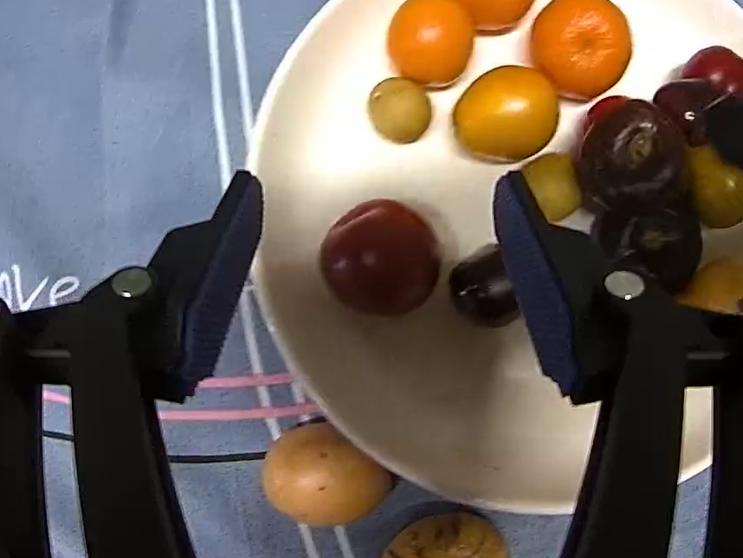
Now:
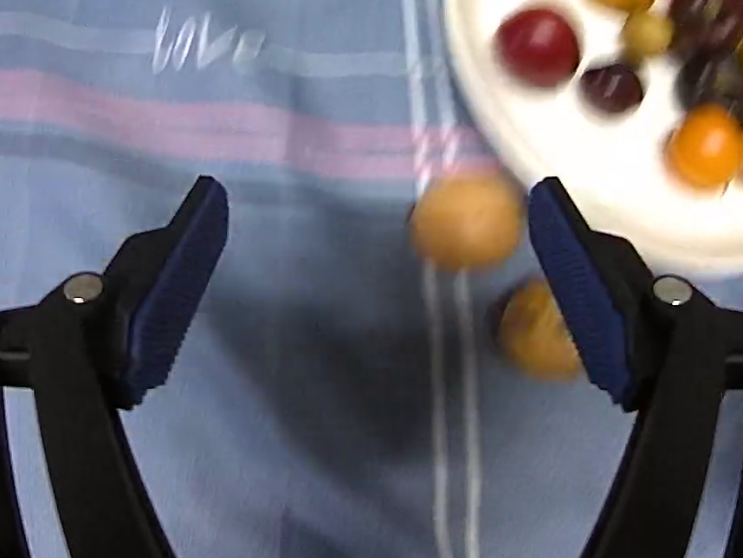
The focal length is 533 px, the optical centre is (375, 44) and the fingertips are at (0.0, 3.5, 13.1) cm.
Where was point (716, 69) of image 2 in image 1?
[644, 226]
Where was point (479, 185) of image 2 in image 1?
[322, 447]
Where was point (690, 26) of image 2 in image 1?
[608, 176]
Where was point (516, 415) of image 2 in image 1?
out of view
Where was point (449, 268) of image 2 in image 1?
[322, 525]
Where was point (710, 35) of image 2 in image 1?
[637, 186]
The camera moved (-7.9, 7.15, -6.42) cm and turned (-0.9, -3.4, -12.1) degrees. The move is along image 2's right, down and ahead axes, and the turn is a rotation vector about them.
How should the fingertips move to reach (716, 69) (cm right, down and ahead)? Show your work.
In image 1: (644, 226)
Lens distortion: too large to triangulate
Estimated depth ≈ 22.9 cm
Right of the camera ≈ 17.2 cm
Down from the camera ≈ 1.3 cm
Offset = (right, down, depth) - fingertips = (17.2, 1.3, 22.9) - (0.0, 3.5, 13.1) = (17.2, -2.2, 9.8) cm
Between the fingers? no
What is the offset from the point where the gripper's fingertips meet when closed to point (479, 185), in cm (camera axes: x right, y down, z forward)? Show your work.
In image 1: (322, 447)
Lens distortion: too large to triangulate
Estimated depth ≈ 20.5 cm
Right of the camera ≈ 4.2 cm
Down from the camera ≈ 5.7 cm
Offset = (right, down, depth) - fingertips = (4.2, 5.7, 20.5) - (0.0, 3.5, 13.1) = (4.2, 2.2, 7.4) cm
Between the fingers? no
